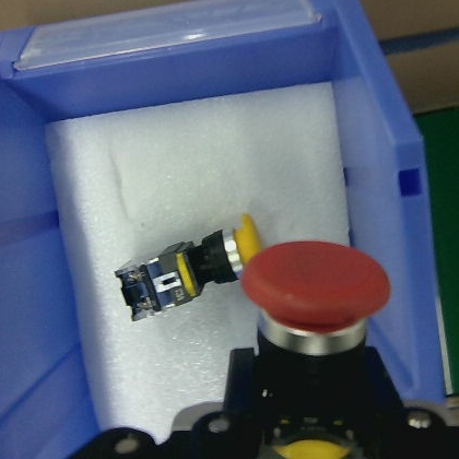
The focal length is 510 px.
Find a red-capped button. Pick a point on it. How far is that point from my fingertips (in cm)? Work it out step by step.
Where the fingertips would meet: pixel (302, 380), depth ≈ 16.0 cm
Red-capped button: pixel (315, 286), depth ≈ 13.1 cm
Ahead = object depth − fingertip depth = 13.1 − 16.0 = -2.9 cm
Right of the fingertips ≈ 0.1 cm
Down from the fingertips ≈ -3.5 cm
Total distance = √(ahead² + right² + down²) = √((-2.9)² + 0.1² + (-3.5)²) = 4.5 cm
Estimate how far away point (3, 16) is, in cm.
32.2
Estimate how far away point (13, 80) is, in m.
0.26
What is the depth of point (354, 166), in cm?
26.6
